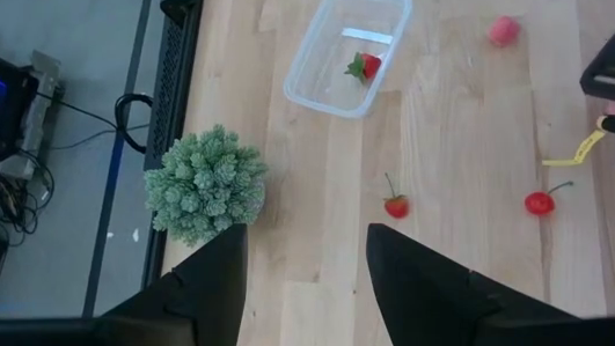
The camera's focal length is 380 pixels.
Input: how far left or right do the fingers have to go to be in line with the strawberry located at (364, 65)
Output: 10.1 centimetres to the right
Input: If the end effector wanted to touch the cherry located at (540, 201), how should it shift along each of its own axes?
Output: 25.2 centimetres to the right, then 9.3 centimetres down, then 24.5 centimetres forward
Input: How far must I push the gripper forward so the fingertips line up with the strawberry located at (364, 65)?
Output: roughly 40.4 centimetres
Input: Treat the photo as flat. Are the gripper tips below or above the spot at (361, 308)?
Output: above
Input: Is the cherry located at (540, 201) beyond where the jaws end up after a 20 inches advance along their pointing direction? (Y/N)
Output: N
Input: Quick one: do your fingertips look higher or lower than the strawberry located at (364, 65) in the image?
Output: lower
